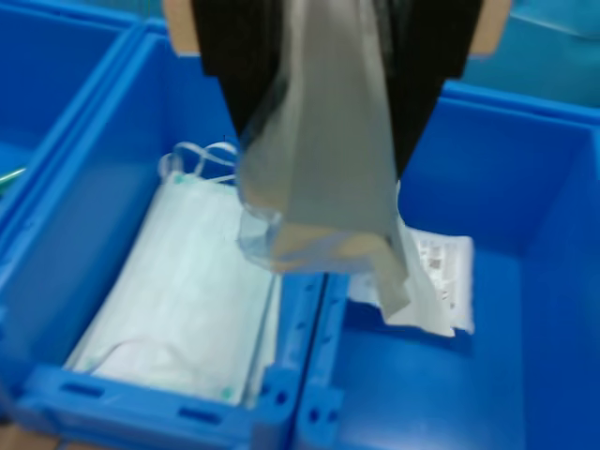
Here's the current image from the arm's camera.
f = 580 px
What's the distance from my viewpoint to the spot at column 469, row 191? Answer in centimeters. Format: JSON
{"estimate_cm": 40.4}
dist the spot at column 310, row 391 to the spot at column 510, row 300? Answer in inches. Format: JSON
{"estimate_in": 8.8}
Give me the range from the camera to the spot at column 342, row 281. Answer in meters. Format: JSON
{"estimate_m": 0.268}
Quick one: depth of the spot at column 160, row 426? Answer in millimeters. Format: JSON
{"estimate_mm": 280}
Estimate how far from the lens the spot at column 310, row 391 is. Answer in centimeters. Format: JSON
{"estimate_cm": 23.8}
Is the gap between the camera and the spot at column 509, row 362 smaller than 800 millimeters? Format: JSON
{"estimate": true}
